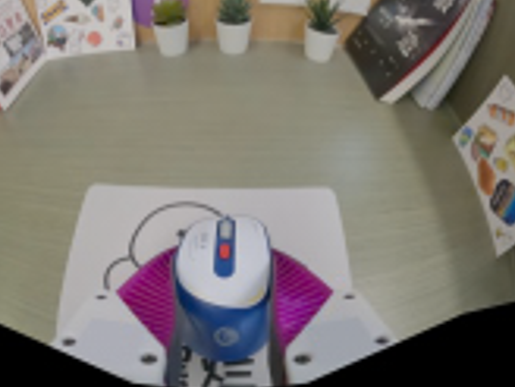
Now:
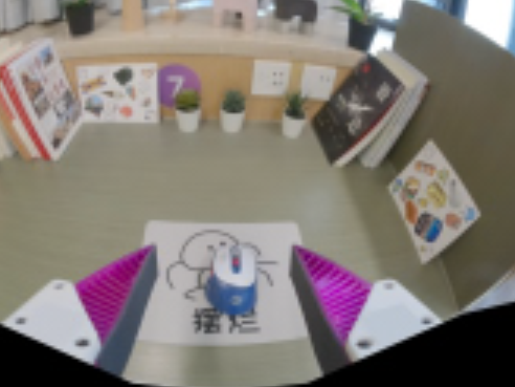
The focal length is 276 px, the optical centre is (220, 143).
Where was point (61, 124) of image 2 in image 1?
[13, 64]
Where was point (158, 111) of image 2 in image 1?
[133, 33]
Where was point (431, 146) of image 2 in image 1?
[508, 84]
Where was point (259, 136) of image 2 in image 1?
[273, 60]
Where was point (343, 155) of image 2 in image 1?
[394, 88]
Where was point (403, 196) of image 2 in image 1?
[474, 153]
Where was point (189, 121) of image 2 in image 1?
[174, 41]
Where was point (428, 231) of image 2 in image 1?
[507, 207]
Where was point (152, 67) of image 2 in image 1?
out of view
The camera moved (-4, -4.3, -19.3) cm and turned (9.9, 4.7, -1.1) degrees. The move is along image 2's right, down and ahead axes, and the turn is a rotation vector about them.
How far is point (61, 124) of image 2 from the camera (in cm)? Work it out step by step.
In image 1: (13, 64)
Lens distortion: too large to triangulate
Depth ~ 56.7 cm
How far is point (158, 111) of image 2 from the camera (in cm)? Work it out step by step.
In image 1: (133, 33)
Lens distortion: too large to triangulate
Depth ~ 66.1 cm
